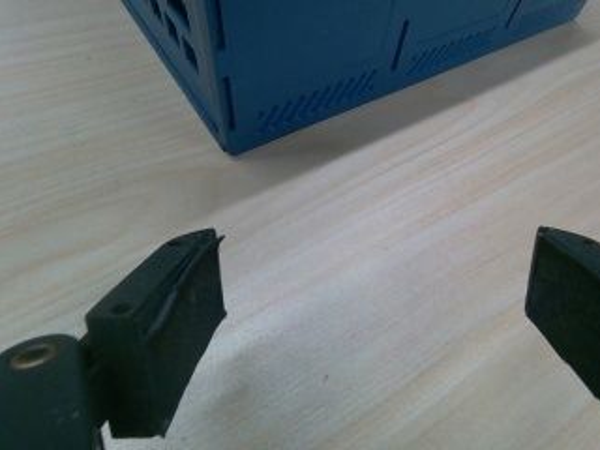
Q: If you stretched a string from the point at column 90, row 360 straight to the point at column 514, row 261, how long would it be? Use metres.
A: 0.151
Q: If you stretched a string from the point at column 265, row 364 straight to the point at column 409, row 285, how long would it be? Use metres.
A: 0.060
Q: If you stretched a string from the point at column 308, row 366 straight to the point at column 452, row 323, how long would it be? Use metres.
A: 0.055
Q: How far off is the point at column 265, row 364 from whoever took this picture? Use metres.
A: 0.134
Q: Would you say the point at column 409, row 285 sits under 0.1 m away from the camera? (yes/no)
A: No.
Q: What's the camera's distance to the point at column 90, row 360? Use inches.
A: 2.6
